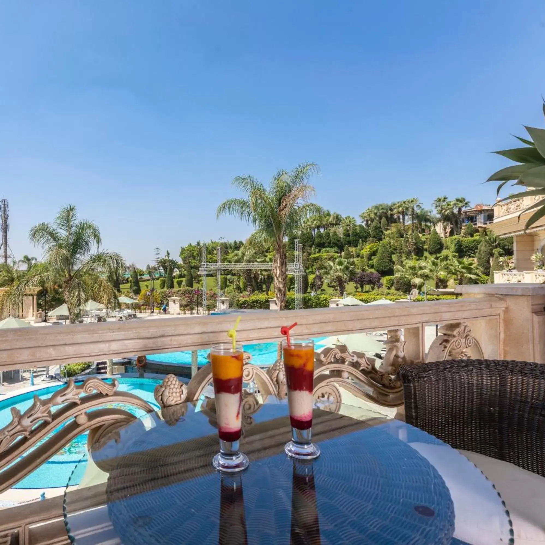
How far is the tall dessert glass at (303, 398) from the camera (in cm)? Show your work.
Opposite edges: (298, 339), (301, 459)
Real size ≈ 28.2 cm
Size in pixels = √((301 - 298)² + (459 - 339)²) = 120 px
Focal length ≈ 400 px
Distance from the camera = focal length · real size / size in pixels = 400 · 28.2 / 120 = 94.0 cm
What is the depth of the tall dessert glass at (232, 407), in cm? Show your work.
Opposite edges: (228, 343), (231, 472)
Real size ≈ 28.2 cm
Size in pixels = √((231 - 228)² + (472 - 343)²) = 129 px
Distance from the camera = focal length · real size / size in pixels = 400 · 28.2 / 129 = 87.4 cm
